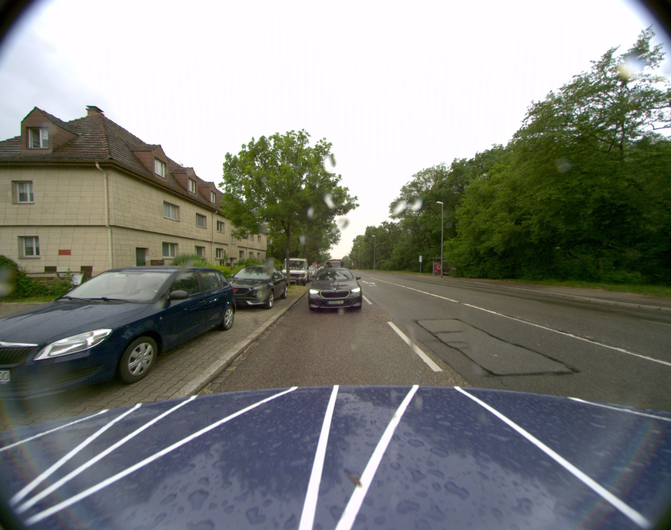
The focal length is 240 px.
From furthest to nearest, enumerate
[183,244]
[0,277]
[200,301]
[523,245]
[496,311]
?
[523,245]
[183,244]
[0,277]
[496,311]
[200,301]

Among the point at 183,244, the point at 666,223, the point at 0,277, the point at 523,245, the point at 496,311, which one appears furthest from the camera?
the point at 523,245

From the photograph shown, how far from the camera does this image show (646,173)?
11.2 metres

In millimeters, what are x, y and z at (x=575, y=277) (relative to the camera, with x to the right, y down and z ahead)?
(17896, 768, 17696)

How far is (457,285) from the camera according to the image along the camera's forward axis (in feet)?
62.5

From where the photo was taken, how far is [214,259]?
22.0 m

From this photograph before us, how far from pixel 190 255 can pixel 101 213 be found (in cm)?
691

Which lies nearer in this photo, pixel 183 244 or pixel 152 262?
pixel 152 262

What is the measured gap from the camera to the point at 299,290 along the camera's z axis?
49.3 ft

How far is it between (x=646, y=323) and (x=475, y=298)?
503 cm

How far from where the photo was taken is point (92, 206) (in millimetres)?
11374

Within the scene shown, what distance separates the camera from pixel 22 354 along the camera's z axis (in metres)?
2.28

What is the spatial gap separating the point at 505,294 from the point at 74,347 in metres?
16.0

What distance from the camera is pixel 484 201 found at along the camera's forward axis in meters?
25.4

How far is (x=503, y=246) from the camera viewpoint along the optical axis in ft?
66.9

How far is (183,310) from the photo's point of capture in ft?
12.8

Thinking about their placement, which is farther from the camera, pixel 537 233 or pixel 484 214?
pixel 484 214

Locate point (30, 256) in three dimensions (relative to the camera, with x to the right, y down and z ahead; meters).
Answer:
(-15.61, -0.59, 12.00)

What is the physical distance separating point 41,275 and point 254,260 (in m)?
18.1

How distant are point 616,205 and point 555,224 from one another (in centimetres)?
286

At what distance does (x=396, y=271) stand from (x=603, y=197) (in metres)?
44.7

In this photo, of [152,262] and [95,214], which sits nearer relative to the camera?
[95,214]

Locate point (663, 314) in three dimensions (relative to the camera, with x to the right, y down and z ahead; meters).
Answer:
(11.41, 1.63, 8.22)
